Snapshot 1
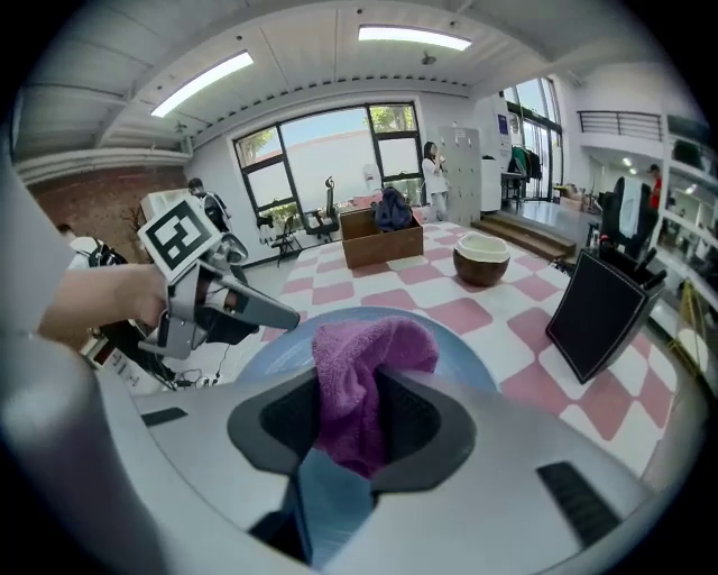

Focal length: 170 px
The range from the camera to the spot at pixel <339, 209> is 2.957 meters.
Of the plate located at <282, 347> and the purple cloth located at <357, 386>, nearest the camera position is the purple cloth.
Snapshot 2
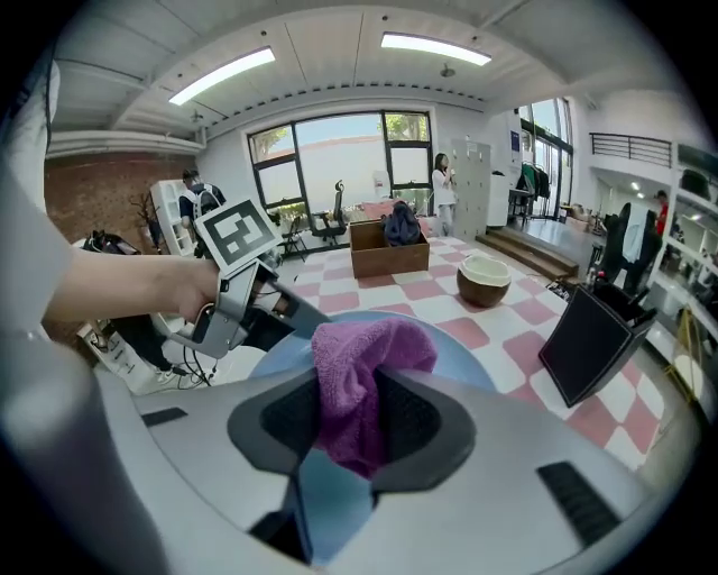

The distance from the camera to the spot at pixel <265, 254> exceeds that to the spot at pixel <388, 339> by 0.066 meters.
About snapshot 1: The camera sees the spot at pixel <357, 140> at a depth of 2.550 meters.
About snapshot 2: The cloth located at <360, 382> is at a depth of 0.088 meters.
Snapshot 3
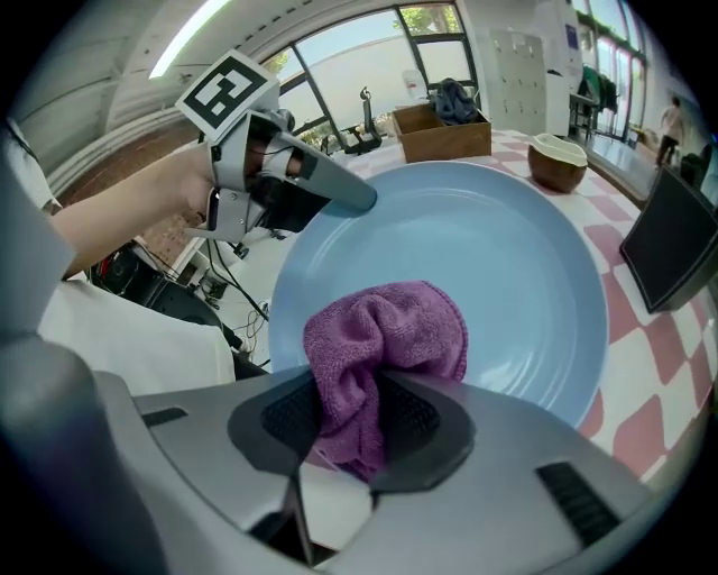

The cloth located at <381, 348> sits 0.094 meters from the camera.
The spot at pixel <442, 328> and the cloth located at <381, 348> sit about 0.040 meters from each other.
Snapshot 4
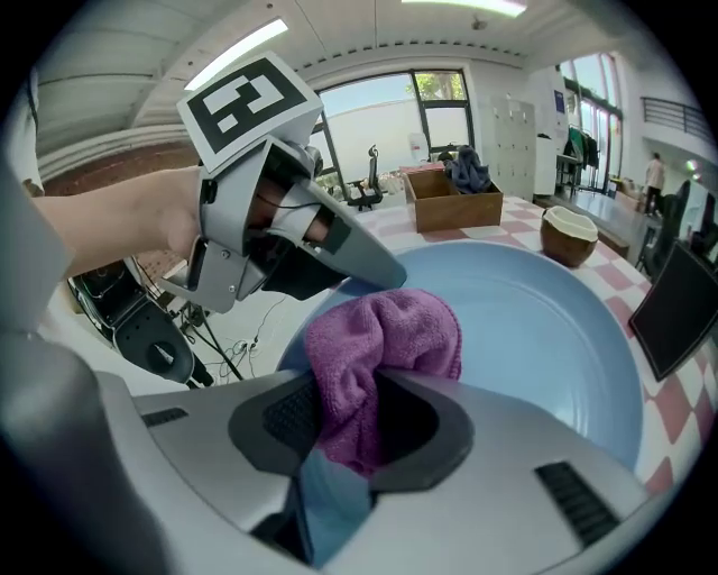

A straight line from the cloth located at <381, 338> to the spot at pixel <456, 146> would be 3.748 meters long.
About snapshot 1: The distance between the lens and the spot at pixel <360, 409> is 0.086 meters.
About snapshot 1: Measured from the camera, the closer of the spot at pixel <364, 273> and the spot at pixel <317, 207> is the spot at pixel <364, 273>.
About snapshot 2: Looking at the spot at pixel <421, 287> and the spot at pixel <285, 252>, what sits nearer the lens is the spot at pixel <421, 287>.
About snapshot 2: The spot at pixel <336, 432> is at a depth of 0.087 meters.
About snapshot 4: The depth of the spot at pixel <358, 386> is 0.087 meters.
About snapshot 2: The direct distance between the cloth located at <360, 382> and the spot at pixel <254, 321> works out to 0.158 meters.
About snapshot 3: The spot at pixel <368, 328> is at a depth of 0.097 meters.
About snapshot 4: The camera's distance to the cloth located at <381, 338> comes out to 0.096 meters.
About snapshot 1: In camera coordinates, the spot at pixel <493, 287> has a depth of 0.243 meters.
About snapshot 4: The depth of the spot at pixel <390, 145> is 2.410 meters.
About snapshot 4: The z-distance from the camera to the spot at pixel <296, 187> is 0.084 meters.
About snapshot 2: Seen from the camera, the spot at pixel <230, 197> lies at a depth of 2.589 meters.
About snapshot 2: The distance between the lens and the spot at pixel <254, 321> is 0.183 meters.
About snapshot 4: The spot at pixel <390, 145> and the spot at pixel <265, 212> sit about 3.356 meters from each other.
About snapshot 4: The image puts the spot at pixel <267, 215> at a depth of 0.086 meters.
